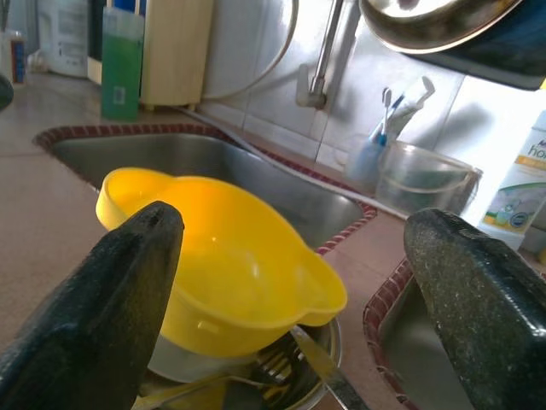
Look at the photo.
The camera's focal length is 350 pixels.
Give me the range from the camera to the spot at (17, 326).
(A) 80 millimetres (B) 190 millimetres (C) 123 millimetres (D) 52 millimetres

B

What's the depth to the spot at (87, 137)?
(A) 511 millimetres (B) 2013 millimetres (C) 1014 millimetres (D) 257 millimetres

A

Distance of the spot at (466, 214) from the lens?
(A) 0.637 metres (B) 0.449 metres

B

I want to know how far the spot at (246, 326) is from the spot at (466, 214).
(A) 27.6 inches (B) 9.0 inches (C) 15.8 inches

C

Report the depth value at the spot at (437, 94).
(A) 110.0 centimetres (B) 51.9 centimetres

B

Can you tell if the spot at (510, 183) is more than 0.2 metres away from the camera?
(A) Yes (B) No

A

